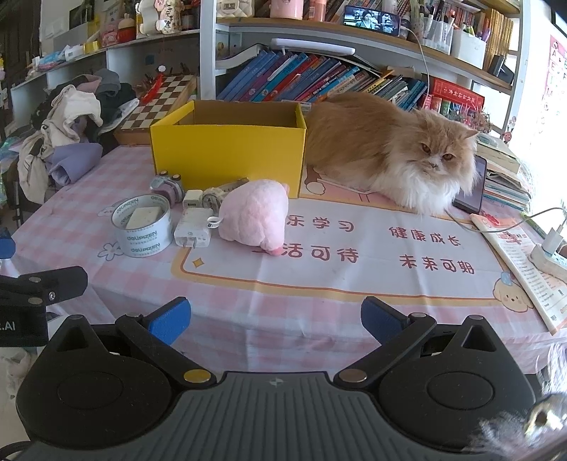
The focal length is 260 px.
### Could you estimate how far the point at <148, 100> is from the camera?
62.1 centimetres

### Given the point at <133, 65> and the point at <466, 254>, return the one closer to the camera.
the point at <466, 254>

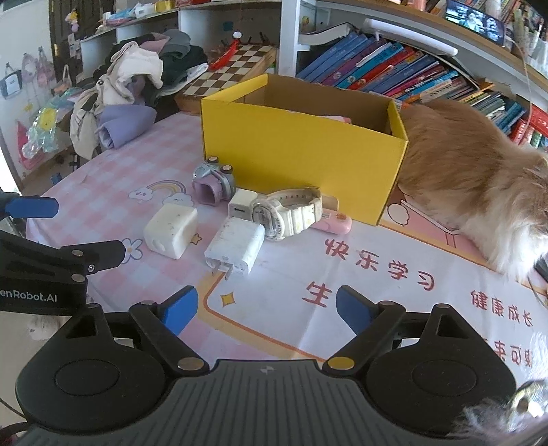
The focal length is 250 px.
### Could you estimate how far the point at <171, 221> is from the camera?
24.5 centimetres

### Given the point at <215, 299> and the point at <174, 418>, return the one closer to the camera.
the point at <174, 418>

